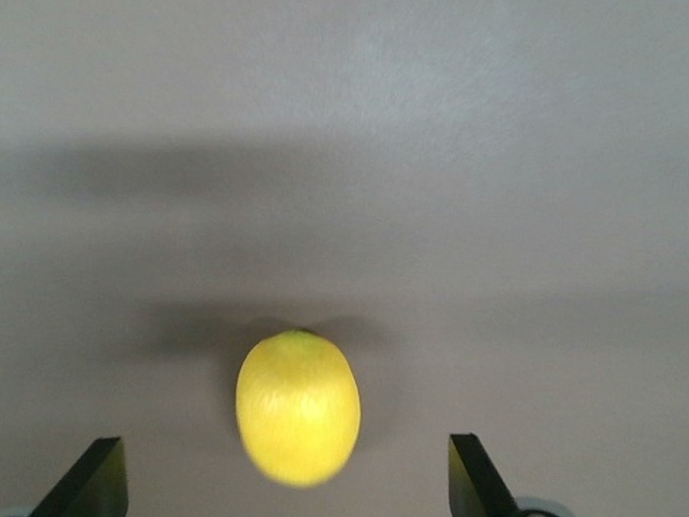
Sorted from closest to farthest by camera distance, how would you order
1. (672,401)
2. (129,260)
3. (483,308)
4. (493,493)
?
(493,493) → (129,260) → (483,308) → (672,401)

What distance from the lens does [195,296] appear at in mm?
326

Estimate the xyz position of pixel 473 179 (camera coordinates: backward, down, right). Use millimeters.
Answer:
(-319, -46, 74)

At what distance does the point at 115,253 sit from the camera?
1.037 ft

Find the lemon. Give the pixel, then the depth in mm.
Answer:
(297, 409), 272 mm

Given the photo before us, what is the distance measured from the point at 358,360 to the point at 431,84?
16.8 centimetres

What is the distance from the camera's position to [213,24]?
290 mm

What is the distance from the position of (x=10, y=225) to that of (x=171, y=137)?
0.108 meters

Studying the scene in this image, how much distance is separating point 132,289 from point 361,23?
20.0 cm

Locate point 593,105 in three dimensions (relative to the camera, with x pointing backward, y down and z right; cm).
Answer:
(-31.2, -8.6, 14.0)

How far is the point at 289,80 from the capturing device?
299 mm

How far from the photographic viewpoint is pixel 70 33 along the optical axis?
0.287m

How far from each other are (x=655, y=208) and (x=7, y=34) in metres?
0.380

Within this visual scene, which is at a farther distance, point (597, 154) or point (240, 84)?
point (597, 154)

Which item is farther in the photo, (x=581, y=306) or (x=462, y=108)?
(x=581, y=306)

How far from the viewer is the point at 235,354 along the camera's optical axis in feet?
1.105

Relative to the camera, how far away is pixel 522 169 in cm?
31.9

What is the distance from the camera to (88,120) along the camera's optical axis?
298 mm
